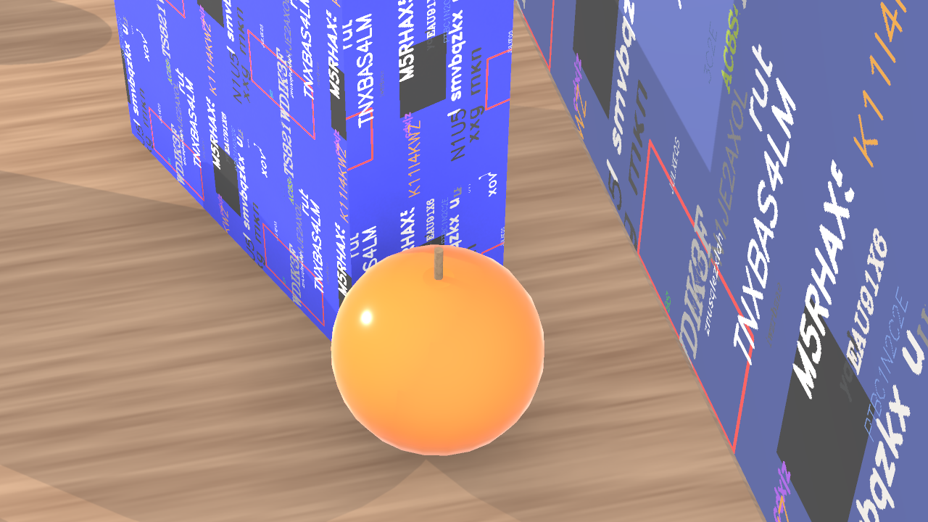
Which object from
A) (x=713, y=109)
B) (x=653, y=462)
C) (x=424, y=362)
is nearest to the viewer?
(x=424, y=362)

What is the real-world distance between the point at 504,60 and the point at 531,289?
0.308ft

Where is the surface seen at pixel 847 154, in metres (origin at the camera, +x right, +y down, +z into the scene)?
(0.114, -0.032, 0.541)

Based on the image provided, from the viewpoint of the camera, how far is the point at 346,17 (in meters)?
0.471

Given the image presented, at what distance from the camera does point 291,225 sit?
21.77 inches

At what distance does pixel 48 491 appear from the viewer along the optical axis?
0.518 metres

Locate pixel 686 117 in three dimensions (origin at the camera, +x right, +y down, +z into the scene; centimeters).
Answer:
(8.3, -5.4, 68.0)

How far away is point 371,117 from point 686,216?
229mm

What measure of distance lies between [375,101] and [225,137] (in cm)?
8.9

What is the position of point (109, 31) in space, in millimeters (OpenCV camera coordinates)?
(-134, -87, 687)

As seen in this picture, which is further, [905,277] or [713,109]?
[713,109]

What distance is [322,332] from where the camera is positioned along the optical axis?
0.566m

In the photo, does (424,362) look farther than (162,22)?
No

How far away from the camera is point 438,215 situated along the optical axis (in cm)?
54.0

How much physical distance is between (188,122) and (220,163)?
0.067ft

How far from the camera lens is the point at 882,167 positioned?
51.8 centimetres

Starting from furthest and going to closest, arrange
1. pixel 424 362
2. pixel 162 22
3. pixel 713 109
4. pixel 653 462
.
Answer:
pixel 713 109
pixel 162 22
pixel 653 462
pixel 424 362

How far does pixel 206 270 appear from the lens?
0.588 m

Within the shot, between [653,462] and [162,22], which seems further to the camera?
[162,22]

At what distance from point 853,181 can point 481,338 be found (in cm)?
12.8

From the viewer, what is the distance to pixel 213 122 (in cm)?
57.3

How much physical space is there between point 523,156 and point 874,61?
0.156m

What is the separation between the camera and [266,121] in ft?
1.764
